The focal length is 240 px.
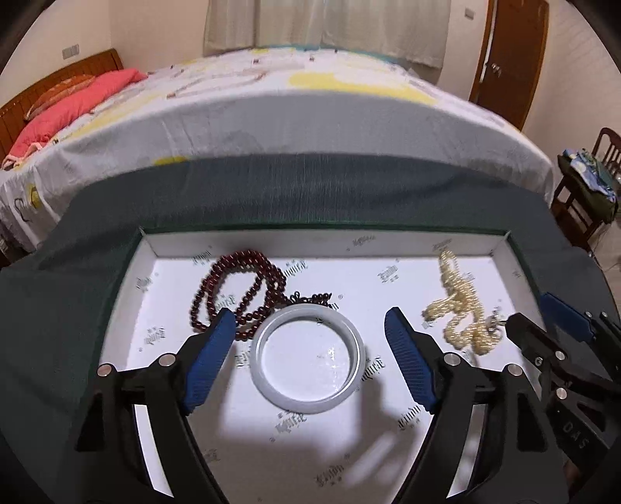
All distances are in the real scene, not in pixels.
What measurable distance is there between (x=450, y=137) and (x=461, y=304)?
0.977ft

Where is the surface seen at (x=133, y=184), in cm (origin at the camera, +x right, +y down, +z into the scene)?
(-26.5, -9.9, 27.6)

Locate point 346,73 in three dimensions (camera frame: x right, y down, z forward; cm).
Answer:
(8.2, -40.4, 43.2)

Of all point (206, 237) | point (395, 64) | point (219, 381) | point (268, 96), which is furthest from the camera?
point (395, 64)

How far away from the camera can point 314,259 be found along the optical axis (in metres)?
0.18

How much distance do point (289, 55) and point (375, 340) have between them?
1.17 metres

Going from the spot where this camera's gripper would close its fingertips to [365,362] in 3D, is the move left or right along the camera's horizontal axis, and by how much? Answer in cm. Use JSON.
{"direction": "right", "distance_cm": 3.5}

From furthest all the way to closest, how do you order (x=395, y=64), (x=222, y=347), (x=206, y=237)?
(x=395, y=64), (x=206, y=237), (x=222, y=347)

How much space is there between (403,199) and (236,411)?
263 mm

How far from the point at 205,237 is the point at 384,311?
139 millimetres

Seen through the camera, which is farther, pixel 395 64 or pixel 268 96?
pixel 395 64

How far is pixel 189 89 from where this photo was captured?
0.38 metres

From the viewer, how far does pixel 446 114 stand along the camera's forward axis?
0.29 metres

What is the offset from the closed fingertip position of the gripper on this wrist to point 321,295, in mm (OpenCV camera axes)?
(7, -4, 32)

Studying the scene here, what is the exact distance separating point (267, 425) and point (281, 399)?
0.02 m

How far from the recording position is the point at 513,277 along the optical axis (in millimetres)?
162

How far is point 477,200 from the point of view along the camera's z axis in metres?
0.27

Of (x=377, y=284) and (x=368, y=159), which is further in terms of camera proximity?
(x=368, y=159)

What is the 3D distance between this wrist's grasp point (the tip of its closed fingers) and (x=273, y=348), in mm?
37

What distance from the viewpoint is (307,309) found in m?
0.15

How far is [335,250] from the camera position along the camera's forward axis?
0.590ft

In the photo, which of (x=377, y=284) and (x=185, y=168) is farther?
(x=185, y=168)

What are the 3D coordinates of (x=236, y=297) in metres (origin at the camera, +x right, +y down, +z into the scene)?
(-0.052, 0.033, 0.160)

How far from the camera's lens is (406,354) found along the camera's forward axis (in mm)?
87

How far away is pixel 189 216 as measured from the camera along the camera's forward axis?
0.745ft

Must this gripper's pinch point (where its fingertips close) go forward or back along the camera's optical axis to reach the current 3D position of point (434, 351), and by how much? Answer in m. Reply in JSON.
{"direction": "back", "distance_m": 0.054}

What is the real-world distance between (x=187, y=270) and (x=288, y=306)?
0.285ft
